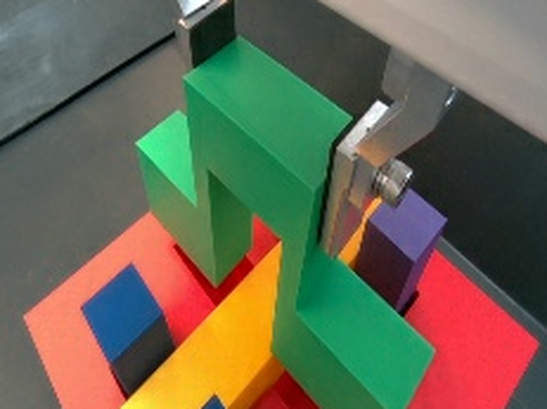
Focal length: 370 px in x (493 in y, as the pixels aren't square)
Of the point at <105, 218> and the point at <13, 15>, the point at <105, 218> is lower.
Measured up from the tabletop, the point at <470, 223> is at 0.9 inches.
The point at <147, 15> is 0.9 inches above the tabletop.
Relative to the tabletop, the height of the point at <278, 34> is 1.6 inches.
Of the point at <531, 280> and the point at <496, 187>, the point at <496, 187> is higher.
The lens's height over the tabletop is 10.4 inches.
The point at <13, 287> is 0.0 inches above the tabletop.
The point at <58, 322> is 2.1 inches above the tabletop.
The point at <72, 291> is 2.1 inches above the tabletop.
